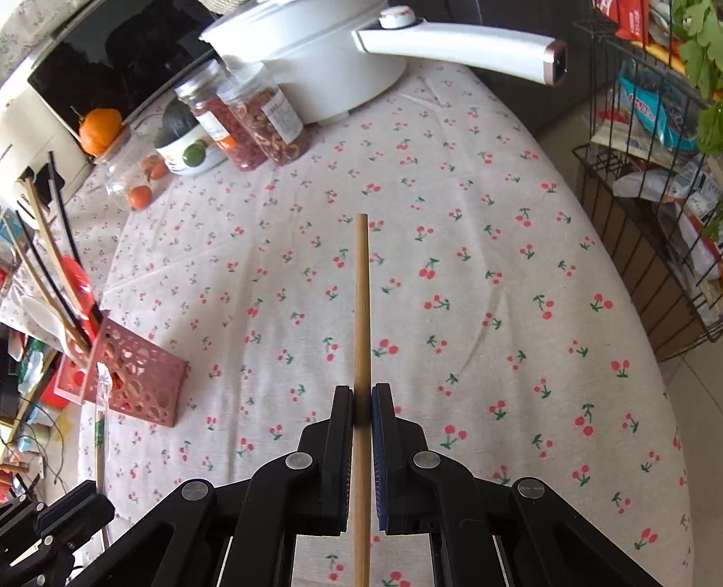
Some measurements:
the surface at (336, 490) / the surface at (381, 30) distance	14.1 inches
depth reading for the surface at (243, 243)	13.0 inches
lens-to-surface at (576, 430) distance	6.1 inches
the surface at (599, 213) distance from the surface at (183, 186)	23.8 inches
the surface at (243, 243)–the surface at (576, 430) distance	13.0 inches
